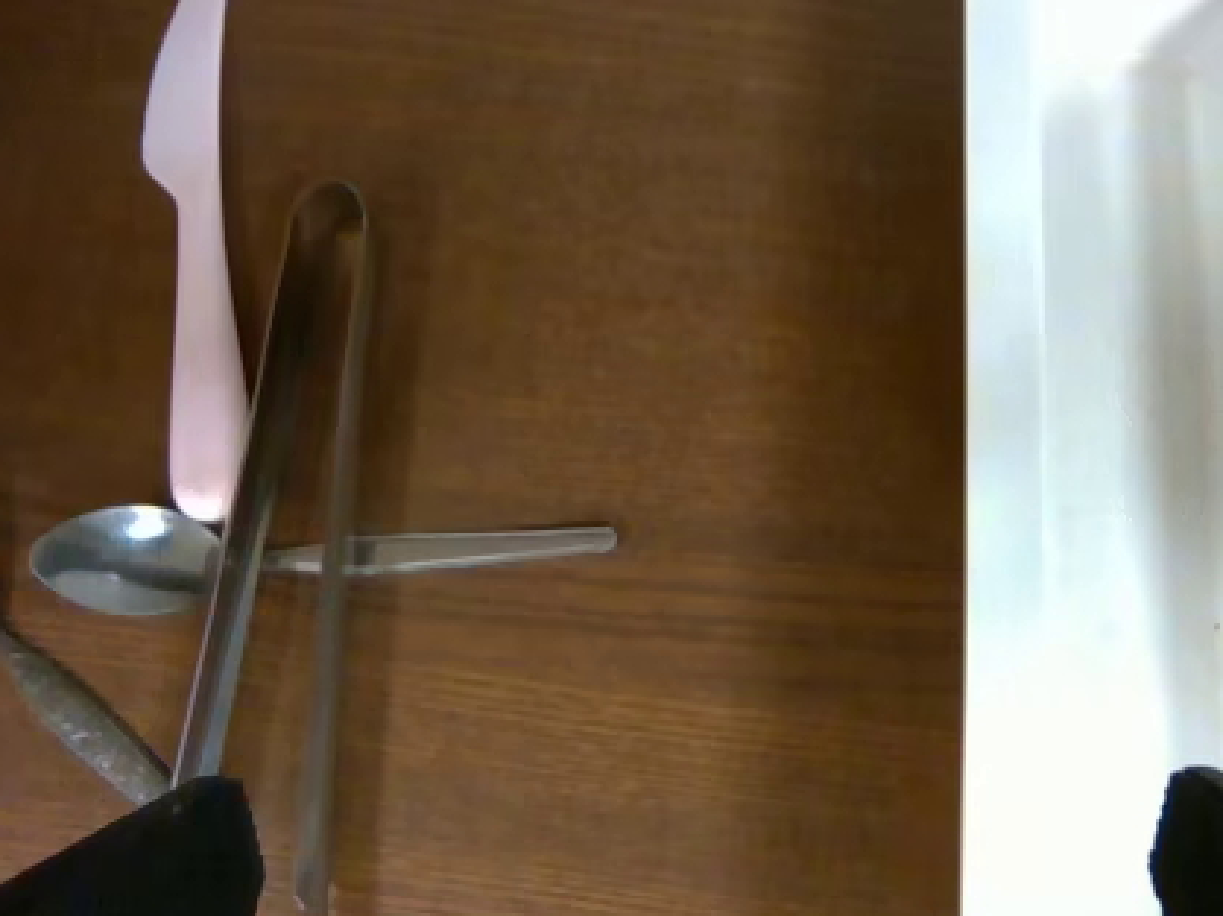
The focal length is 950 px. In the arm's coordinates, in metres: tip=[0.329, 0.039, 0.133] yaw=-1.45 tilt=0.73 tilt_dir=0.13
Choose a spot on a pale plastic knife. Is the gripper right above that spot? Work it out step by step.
Pale plastic knife: at (179, 106)
Where the gripper would land: (712, 783)
Gap right in the picture ≈ -0.159 m
Gap up in the picture ≈ 0.187 m
Picture right, in the arm's axes = (cos(yaw), sin(yaw)) = (cos(-1.45), sin(-1.45)) = (0.121, -0.993)
Picture up, in the arm's axes = (-sin(yaw), cos(yaw)) = (0.993, 0.121)
Move = gap right × picture right + gap up × picture up = -0.159 × (0.121, -0.993) + 0.187 × (0.993, 0.121) = (0.166, 0.181) m
Target = tip + move = (0.329, 0.039) + (0.166, 0.181) = (0.495, 0.220) m
Length of the move = √(0.166² + 0.181²) = 0.246 m
Lined up (within 0.02 m)? 0.246 ≥ 0.02, so no
